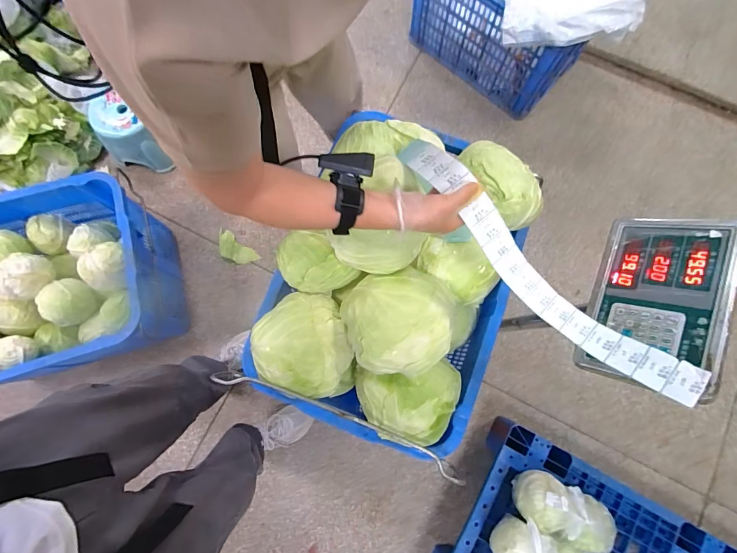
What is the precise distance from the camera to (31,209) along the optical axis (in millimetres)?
1018

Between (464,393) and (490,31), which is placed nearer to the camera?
(464,393)

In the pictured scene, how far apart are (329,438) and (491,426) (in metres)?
0.525

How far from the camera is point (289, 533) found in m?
1.086

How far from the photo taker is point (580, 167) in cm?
133.1

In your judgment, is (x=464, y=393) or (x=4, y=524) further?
(x=464, y=393)

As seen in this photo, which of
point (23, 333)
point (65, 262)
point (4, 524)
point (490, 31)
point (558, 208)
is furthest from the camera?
point (558, 208)

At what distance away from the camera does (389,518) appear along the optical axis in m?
1.108

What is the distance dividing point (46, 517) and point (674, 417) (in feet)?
5.029

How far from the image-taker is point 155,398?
0.689m

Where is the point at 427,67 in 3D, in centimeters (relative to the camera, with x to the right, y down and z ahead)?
(23.7, -83.4, 144.8)

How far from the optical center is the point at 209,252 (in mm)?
1284

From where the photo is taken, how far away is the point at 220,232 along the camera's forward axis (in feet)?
4.189

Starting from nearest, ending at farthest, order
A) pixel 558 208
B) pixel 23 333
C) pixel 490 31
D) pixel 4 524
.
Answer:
pixel 4 524 < pixel 23 333 < pixel 490 31 < pixel 558 208

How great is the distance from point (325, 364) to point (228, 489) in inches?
13.14

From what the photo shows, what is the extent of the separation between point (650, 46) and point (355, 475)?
6.446 feet

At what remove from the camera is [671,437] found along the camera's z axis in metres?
1.154

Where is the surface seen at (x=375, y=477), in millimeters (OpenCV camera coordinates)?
(22, 627, 1129)

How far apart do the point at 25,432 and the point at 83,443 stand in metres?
0.065

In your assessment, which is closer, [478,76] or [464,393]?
[464,393]

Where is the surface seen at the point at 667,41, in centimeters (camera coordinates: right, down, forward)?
(118.9, -93.6, 144.0)

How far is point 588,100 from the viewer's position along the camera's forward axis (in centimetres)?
136.8

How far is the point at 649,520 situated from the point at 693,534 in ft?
0.383
